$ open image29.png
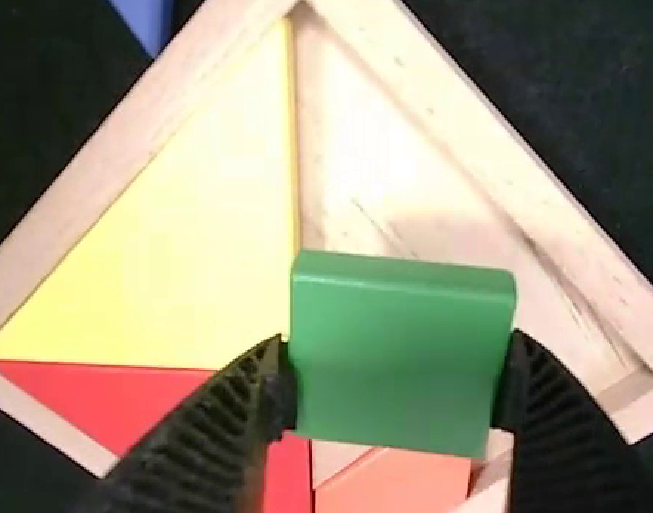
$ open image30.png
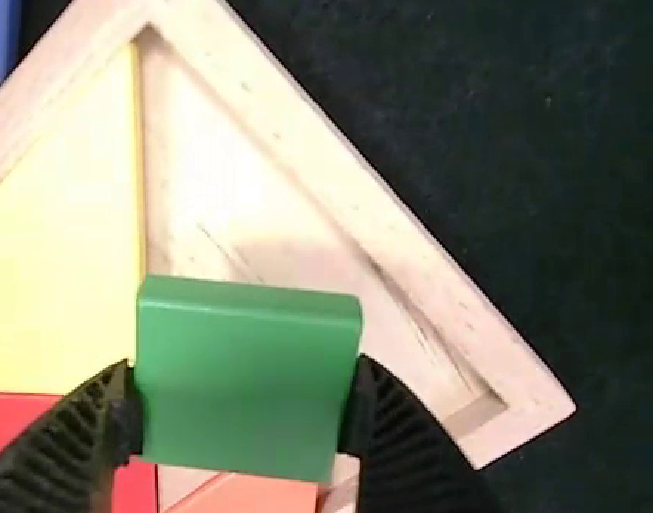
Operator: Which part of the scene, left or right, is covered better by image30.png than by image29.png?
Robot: right
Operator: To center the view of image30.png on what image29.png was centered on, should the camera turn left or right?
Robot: left
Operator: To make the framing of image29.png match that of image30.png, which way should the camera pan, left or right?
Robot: right
